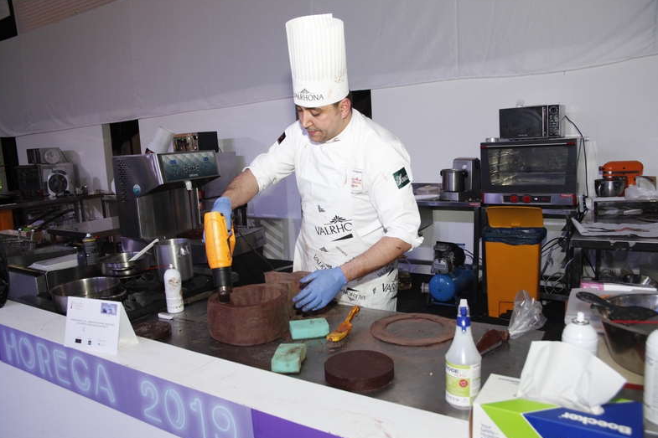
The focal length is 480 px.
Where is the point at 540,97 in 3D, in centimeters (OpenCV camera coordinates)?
(176, -102, 397)

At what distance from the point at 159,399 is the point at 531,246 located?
2.98m

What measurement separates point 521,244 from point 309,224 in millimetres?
2091

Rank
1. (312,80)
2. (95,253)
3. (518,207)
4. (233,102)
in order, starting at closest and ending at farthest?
(312,80), (95,253), (518,207), (233,102)

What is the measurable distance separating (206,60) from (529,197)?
13.1ft

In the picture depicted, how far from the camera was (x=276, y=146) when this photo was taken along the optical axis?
7.38 feet

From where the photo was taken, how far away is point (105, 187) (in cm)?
695

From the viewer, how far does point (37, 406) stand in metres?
1.71

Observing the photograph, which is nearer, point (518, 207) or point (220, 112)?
point (518, 207)

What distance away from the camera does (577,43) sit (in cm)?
369

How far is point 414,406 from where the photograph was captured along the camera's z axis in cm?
108

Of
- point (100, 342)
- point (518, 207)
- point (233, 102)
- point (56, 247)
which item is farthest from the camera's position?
point (233, 102)

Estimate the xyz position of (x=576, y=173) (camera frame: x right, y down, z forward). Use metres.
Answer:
(1.79, -0.33, 3.45)

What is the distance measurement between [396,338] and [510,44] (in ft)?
11.0

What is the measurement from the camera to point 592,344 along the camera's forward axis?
92 cm

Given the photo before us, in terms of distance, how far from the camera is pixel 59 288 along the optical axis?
1803mm

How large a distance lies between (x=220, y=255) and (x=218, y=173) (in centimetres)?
173

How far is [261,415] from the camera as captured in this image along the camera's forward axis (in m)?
1.08

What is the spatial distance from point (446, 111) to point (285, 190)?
6.69 ft

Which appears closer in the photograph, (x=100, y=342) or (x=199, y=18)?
(x=100, y=342)

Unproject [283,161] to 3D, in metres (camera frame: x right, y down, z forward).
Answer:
(-0.22, -0.27, 2.25)

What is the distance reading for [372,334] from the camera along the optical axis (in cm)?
146

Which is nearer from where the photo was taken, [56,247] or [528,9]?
[56,247]
